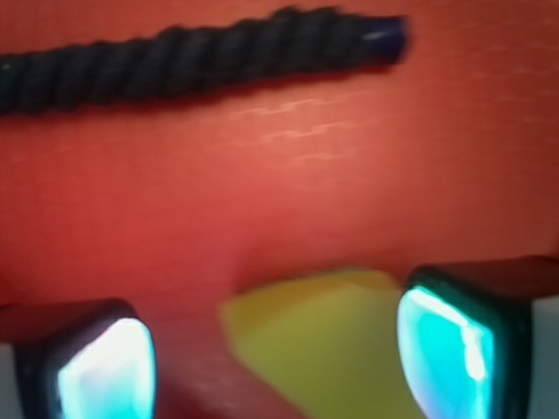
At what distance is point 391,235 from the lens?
10.3 centimetres

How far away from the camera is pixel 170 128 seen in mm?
97

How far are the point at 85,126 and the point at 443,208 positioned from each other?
114 mm

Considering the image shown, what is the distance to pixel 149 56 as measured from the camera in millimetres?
79

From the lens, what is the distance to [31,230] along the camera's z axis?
0.097m

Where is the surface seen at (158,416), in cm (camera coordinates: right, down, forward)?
(-3.8, 6.6, 10.1)

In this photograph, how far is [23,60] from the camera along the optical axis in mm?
79

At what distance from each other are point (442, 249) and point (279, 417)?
7.6 cm

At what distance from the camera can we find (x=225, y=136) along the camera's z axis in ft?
0.321

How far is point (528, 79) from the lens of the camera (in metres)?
0.102

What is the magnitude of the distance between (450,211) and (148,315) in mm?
101

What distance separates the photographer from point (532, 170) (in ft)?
0.342

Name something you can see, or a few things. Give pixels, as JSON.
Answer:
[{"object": "sponge", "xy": [319, 353]}]

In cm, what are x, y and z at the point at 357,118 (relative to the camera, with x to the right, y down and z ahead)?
(2.4, -2.8, 10.0)

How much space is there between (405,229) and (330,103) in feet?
0.150
